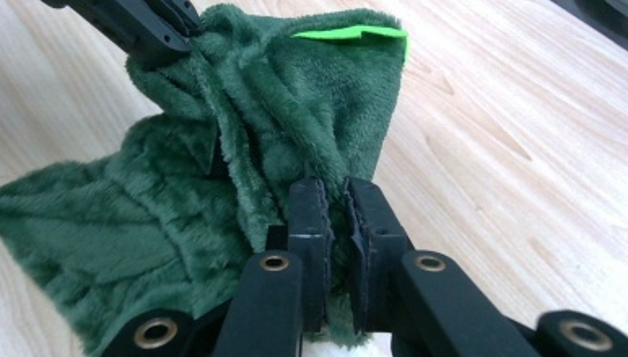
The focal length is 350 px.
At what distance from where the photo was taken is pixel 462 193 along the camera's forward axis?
22.8cm

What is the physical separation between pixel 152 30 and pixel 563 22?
1.217 feet

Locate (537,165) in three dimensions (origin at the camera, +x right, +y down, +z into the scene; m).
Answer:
(0.154, -0.009, 0.248)

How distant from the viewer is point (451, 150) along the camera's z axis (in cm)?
24.3

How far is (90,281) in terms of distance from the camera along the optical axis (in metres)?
0.15

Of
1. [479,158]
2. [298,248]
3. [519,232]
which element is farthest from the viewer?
[479,158]

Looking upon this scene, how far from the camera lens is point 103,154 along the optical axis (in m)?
0.20

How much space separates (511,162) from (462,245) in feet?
0.26

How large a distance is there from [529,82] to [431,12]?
0.336ft

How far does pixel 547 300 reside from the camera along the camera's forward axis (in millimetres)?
200

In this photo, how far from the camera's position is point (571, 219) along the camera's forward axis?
0.23 meters

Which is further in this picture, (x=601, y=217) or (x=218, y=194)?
(x=601, y=217)

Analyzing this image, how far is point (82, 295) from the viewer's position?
152 mm

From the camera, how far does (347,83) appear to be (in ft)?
0.41

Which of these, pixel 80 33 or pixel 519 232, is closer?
pixel 519 232

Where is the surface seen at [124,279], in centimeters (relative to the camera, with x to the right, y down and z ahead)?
(-8.4, 4.5, 15.2)

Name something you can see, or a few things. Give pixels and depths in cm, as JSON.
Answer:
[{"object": "bright lime green tag", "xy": [352, 31], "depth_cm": 13.0}]
